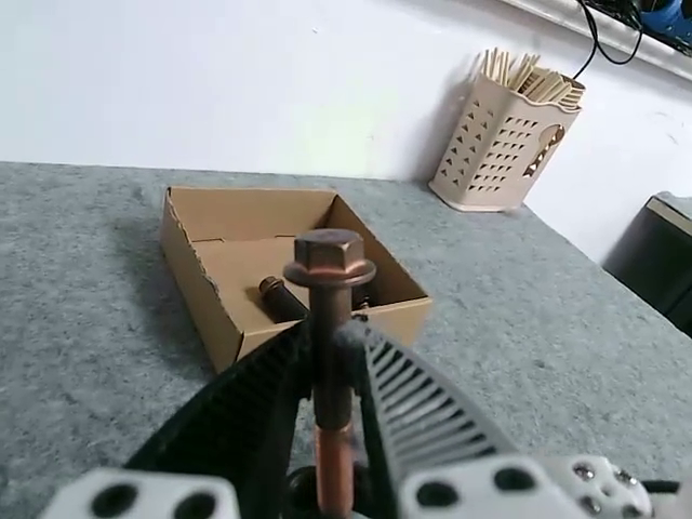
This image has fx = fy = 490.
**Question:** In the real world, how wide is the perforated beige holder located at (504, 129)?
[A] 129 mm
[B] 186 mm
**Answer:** A

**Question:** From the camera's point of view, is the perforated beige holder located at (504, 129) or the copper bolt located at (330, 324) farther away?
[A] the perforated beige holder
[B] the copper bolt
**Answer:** A

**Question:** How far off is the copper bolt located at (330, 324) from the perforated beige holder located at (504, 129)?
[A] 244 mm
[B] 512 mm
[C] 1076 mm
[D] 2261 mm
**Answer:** B

